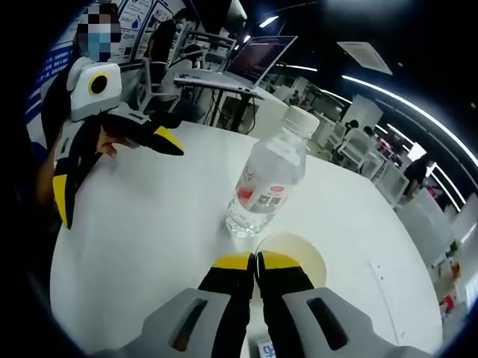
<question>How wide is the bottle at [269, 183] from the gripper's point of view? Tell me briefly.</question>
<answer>The bottle at [269, 183]: about 5.4 cm.</answer>
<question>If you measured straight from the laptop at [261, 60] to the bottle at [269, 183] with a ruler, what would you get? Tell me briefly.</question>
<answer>Somewhere around 48.2 cm.</answer>
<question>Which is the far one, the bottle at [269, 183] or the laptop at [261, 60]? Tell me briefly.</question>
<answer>My answer is the laptop.</answer>
